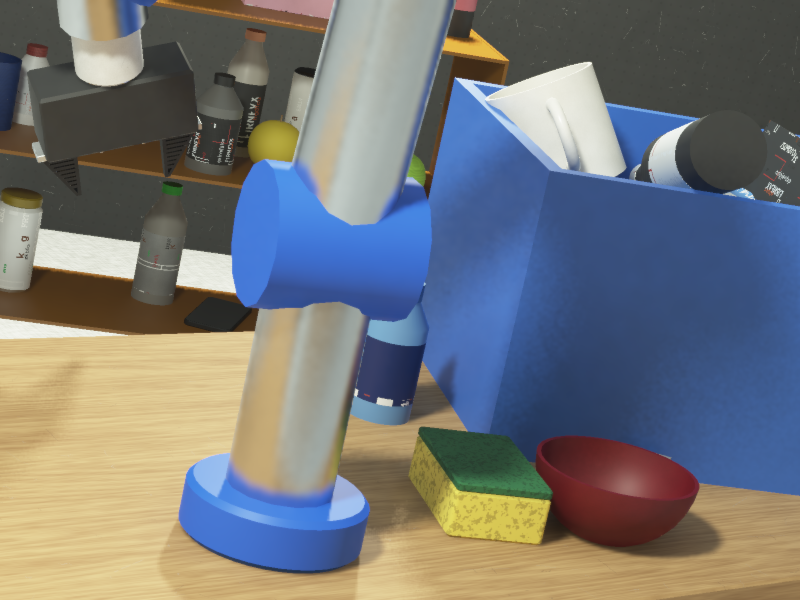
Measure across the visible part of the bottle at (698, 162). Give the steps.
Real span ≈ 5.8 cm
Edge pixels: (694, 189), (706, 116)
Span in pixels = √((706 - 694)² + (189 - 116)²) = 74 px
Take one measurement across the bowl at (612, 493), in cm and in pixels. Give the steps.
Real span ≈ 10.1 cm
Edge pixels: (540, 475), (686, 512)
Span in pixels = √((686 - 540)² + (512 - 475)²) = 151 px
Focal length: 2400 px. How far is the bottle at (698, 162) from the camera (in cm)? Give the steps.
Distance from the camera = focal length × real span / span in pixels = 2400 × 5.8 / 74 = 188.1 cm
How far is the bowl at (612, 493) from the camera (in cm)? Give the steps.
Distance from the camera = focal length × real span / span in pixels = 2400 × 10.1 / 151 = 160.5 cm
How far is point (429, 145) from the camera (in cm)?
483.8
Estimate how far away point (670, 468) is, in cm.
168.5
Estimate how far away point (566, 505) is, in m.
1.615
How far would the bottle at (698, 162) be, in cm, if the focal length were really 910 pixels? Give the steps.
Distance from the camera = focal length × real span / span in pixels = 910 × 5.8 / 74 = 71.3 cm
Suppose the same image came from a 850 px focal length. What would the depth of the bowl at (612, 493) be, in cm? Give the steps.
Distance from the camera = focal length × real span / span in pixels = 850 × 10.1 / 151 = 56.9 cm
